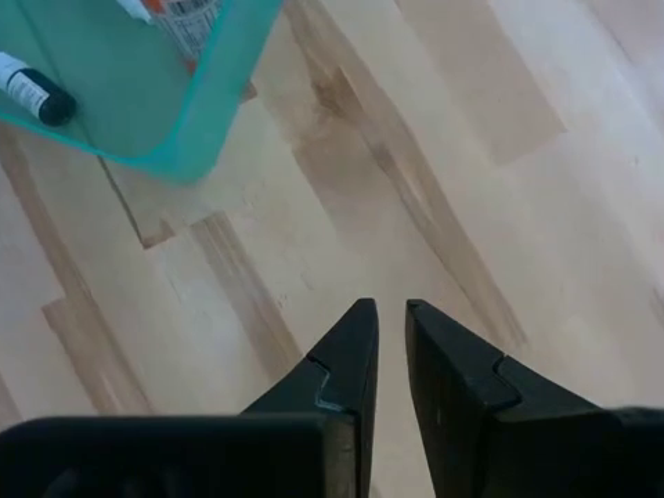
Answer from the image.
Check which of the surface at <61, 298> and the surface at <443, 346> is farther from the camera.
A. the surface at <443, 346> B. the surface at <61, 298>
B.

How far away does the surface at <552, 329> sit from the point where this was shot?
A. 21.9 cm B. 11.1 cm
A.

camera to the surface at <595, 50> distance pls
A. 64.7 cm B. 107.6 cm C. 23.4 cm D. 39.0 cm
C.

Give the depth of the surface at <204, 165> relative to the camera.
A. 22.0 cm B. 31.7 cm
A.

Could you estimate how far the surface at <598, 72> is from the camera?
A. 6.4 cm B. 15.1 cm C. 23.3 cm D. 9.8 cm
C.

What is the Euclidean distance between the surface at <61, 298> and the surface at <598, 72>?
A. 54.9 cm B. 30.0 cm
B.

